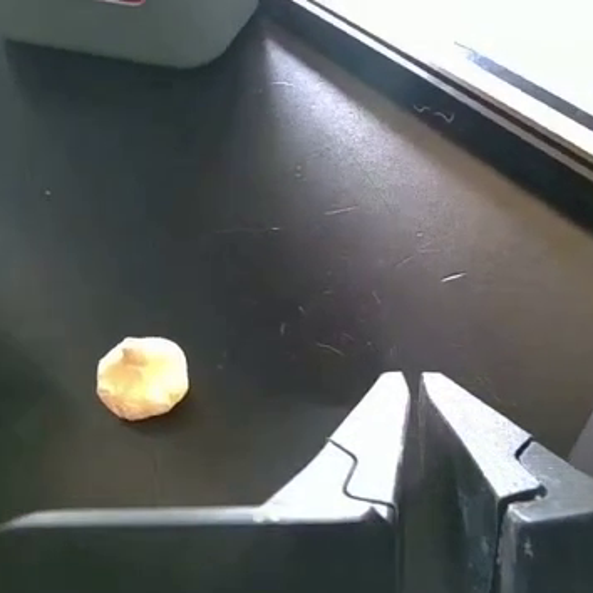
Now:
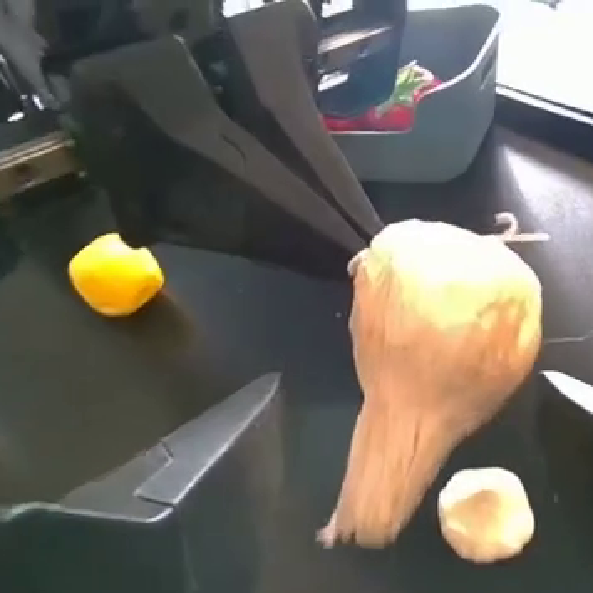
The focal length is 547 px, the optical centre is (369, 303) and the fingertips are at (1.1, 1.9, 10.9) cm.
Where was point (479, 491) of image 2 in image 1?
[123, 351]
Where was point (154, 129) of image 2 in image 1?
out of view
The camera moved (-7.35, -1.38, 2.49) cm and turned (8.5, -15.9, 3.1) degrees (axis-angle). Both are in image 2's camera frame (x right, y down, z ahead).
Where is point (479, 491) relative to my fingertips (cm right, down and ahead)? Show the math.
Same point in image 1: (123, 351)
Lens distortion: small
Corrected for the turn = (123, 351) rotated by (-8.5, 15.9, -3.1) degrees = (290, 436)
Parallax in x = 290 - 479 = -189 px
Pixels from centre = 290 - 369 = -79 px
Depth = (focal length × move right - pixels from centre × move ahead) / parallax = (547 × (-7.35) - (-79) × 2.49) / (-189) = (-4020.45 - (-196.71)) / (-189) = -3823.74 / (-189) = 20.2 cm
Right of the camera = (x - centre x) × depth / focal length = (479 - 369) × 20.2 / 547 = 4.1 cm
Down from the camera = (y - centre y) × depth / focal length = (491 - 303) × 20.2 / 547 = 6.9 cm
Offset = (right, down, depth) - fingertips = (4.1, 6.9, 20.2) - (1.1, 1.9, 10.9) = (3.0, 5.0, 9.3) cm
Would the fingertips close on that exact spot? no
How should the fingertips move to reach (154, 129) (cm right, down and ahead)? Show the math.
Same point in image 1: out of view, so can't triangulate
Estimated depth ≈ 13.4 cm
Right of the camera = (x - centre x) × depth / focal length = (154 - 369) × 13.4 / 547 = -5.3 cm
Down from the camera = (y - centre y) × depth / focal length = (129 - 303) × 13.4 / 547 = -4.3 cm
Offset = (right, down, depth) - fingertips = (-5.3, -4.3, 13.4) - (1.1, 1.9, 10.9) = (-6.4, -6.2, 2.5) cm
Would the fingertips close on that exact spot? no
